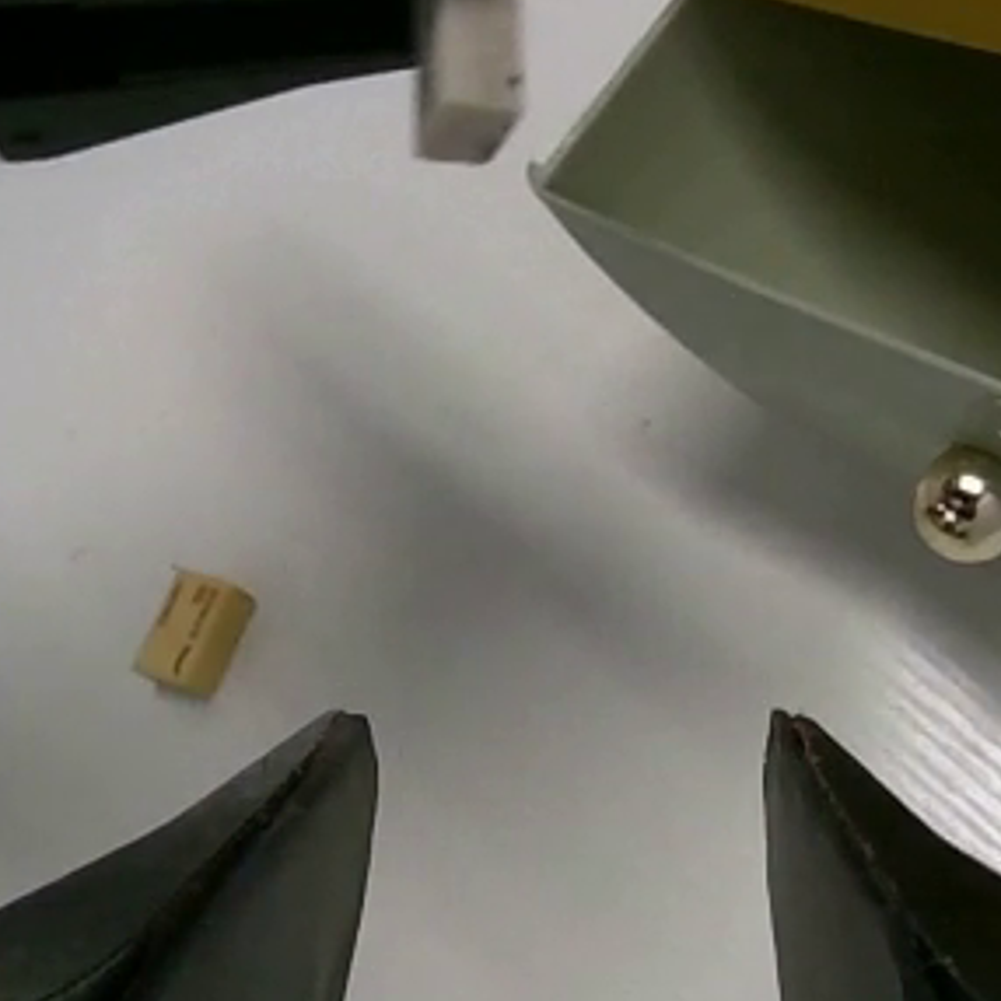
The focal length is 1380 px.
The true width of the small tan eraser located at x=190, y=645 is 2.4 centimeters.
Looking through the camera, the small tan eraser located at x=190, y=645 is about 38.3 centimeters away.
